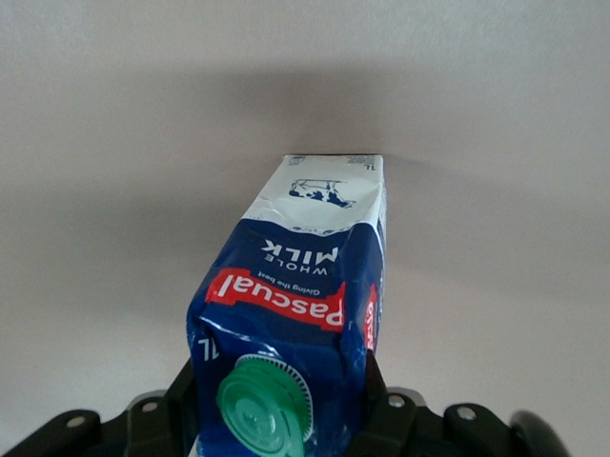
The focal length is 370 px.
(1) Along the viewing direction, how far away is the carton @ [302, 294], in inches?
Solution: around 5.2 in
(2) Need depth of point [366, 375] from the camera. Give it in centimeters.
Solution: around 12.9 cm
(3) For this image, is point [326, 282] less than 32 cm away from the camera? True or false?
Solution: true
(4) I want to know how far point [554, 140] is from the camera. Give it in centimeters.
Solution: around 24.8 cm
